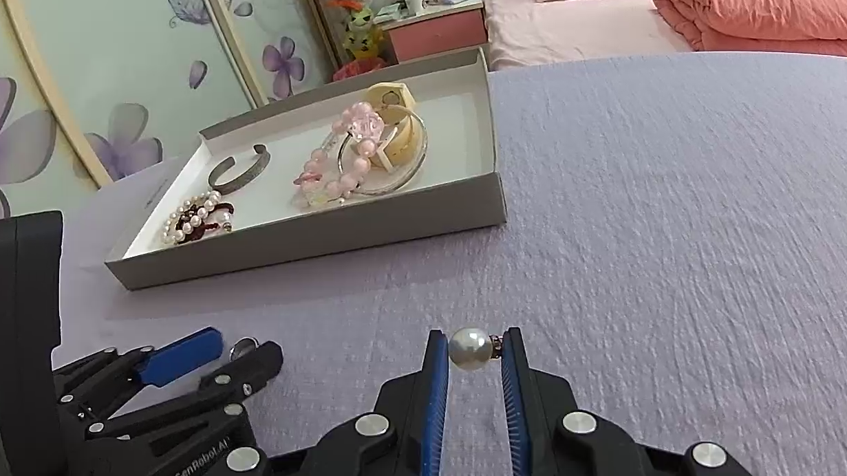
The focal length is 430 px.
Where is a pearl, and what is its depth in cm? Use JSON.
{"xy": [470, 347], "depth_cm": 12.2}
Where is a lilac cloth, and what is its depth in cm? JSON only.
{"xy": [772, 256], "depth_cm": 18.0}
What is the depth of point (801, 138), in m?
0.239
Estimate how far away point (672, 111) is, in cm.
28.9
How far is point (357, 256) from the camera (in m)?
0.243
